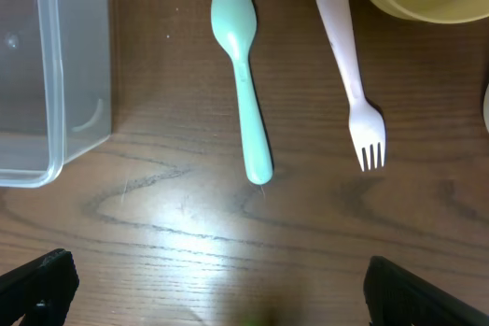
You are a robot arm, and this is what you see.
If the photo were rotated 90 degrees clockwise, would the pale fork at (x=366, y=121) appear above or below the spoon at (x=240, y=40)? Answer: below
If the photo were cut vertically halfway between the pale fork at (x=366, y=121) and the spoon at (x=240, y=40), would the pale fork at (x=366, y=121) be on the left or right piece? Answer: right
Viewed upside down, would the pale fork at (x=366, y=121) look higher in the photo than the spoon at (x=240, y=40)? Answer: yes
